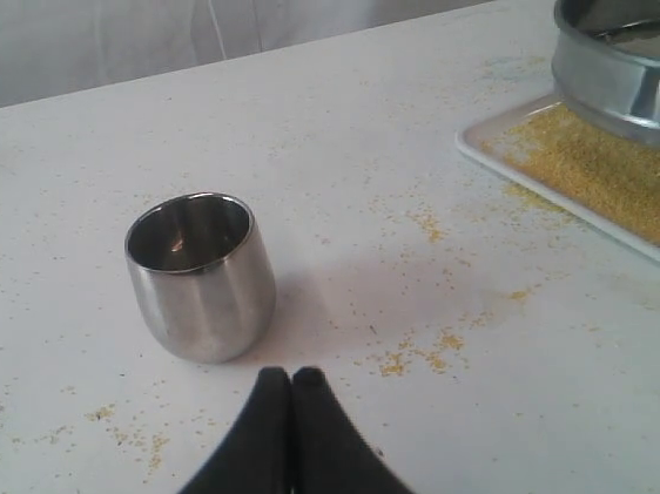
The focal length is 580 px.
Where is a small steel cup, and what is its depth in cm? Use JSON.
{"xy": [200, 276], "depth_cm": 26.9}
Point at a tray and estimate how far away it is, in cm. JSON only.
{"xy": [496, 134], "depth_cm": 46.6}
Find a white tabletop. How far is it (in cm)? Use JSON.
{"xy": [425, 351], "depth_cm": 30.7}
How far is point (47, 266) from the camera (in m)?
0.410
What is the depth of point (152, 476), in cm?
27.3
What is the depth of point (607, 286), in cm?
32.6
